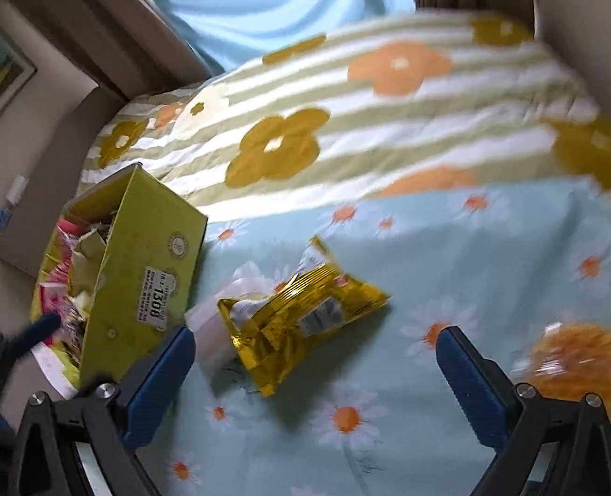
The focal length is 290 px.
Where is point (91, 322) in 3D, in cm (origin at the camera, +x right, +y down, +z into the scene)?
(-16.9, 5.8, 17.4)

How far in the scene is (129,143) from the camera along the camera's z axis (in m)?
0.974

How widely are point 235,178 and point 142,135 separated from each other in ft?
2.229

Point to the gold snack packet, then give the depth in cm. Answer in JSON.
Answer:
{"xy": [302, 319], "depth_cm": 18.4}

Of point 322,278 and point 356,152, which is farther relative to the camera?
point 356,152

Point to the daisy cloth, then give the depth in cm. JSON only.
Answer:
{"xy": [476, 266], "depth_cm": 18.9}

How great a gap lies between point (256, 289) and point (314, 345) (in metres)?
0.073

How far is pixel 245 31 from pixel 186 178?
2.684 feet

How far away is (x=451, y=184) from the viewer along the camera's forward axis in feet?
1.194

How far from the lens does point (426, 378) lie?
171 mm

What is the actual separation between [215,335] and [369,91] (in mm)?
602

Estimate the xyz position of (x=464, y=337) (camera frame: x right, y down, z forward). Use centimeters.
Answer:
(6.0, 3.4, 9.2)

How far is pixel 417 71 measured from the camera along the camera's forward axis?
1.796 ft

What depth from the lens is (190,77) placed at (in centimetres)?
116.7

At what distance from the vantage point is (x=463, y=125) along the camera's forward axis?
44.4 cm

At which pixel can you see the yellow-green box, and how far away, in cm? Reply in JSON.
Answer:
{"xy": [146, 275], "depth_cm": 23.1}

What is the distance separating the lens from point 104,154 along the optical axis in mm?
986

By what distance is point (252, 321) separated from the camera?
7.36 inches

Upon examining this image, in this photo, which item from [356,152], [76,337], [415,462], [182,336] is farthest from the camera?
[356,152]

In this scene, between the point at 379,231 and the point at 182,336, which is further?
the point at 379,231
